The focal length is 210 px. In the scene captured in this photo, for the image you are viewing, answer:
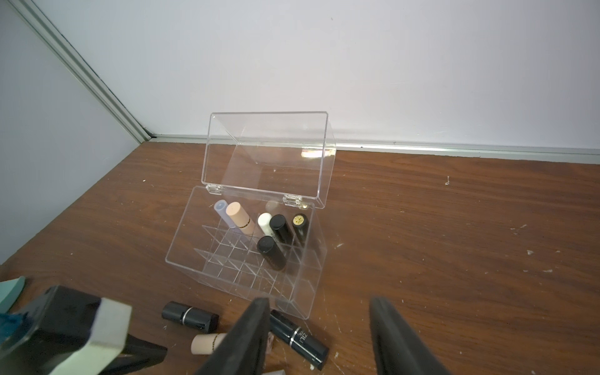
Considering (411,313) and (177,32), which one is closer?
(411,313)

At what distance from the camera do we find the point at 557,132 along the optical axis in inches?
12.21

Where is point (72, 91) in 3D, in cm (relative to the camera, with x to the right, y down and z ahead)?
(-58.7, -22.0, 51.6)

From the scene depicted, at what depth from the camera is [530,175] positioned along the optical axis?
32.9 centimetres

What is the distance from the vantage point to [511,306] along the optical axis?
0.746ft

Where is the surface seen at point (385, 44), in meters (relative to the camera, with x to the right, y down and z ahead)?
(0.112, -0.196, 0.307)

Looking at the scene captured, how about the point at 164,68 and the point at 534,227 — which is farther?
the point at 164,68

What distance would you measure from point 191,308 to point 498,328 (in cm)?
36.0

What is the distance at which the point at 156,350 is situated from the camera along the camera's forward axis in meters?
0.215

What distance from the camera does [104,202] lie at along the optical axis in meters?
0.505

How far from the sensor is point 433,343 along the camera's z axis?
219 mm

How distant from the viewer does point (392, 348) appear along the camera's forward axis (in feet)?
0.236

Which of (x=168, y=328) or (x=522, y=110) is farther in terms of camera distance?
(x=522, y=110)

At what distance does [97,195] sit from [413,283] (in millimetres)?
725

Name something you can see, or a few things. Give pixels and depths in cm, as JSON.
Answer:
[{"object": "black lipstick", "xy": [299, 337], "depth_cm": 23.0}]

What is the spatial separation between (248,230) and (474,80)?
38.1 centimetres

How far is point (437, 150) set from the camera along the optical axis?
389 millimetres

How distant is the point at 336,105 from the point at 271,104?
0.141 metres
